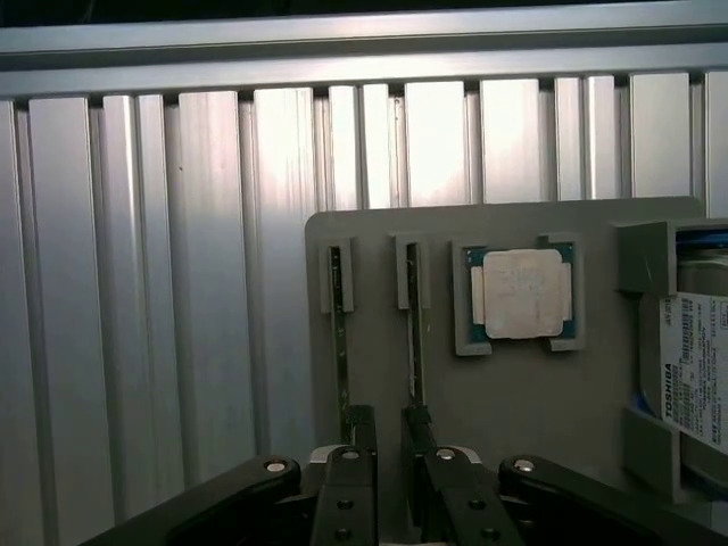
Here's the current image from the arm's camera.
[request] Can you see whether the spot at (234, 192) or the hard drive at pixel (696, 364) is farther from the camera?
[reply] the spot at (234, 192)
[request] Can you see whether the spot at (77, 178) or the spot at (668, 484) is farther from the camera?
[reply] the spot at (77, 178)
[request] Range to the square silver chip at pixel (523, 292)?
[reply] about 21.7 cm
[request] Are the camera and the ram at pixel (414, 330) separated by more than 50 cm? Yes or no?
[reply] no
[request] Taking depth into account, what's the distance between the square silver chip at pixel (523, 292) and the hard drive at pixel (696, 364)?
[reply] about 7.5 cm
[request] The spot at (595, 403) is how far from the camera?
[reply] about 23.2 cm
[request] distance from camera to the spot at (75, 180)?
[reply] about 23.7 cm
